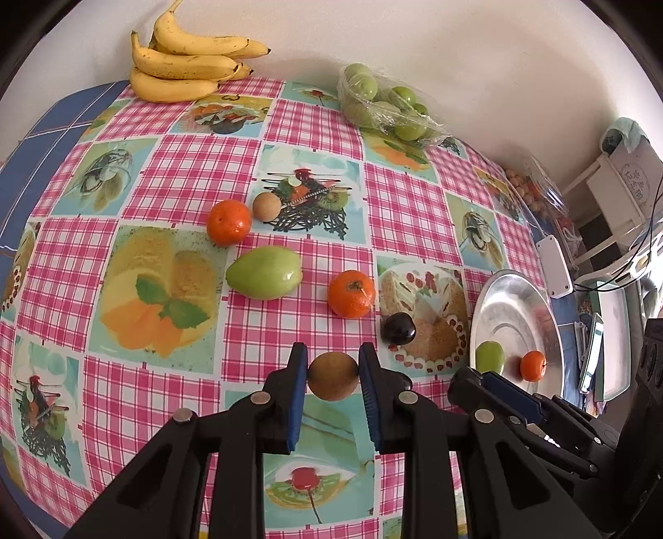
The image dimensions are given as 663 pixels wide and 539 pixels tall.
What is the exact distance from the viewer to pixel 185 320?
167 millimetres

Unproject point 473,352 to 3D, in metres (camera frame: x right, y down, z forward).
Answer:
(0.127, 0.060, 0.196)

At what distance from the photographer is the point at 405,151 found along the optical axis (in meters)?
0.33

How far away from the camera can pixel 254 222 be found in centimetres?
21.5

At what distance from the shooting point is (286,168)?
0.25m

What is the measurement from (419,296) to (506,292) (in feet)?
0.48

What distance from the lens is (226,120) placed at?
0.25 metres

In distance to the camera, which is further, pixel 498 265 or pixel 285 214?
pixel 498 265

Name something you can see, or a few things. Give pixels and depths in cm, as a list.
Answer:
- tabletop (174, 174): 20.6 cm

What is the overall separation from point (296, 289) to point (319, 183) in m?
0.12

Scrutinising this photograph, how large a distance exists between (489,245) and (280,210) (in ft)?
0.96

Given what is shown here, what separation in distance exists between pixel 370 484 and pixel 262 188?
284 mm

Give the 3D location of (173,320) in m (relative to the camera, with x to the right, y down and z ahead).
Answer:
(-0.118, 0.027, 0.164)

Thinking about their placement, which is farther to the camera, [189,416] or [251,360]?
[251,360]

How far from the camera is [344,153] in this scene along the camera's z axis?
0.923ft

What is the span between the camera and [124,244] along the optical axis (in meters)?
0.17

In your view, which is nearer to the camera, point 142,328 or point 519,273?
point 142,328

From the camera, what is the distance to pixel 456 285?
262 mm
